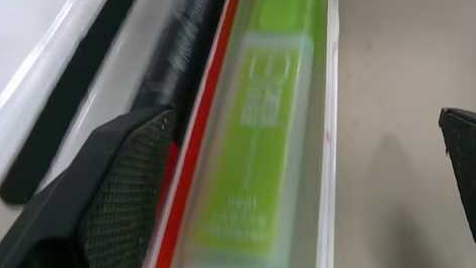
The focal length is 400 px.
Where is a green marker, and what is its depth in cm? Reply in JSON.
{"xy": [243, 221], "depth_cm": 9.6}
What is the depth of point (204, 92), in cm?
12.6
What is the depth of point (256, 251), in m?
0.092
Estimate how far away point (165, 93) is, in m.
0.121
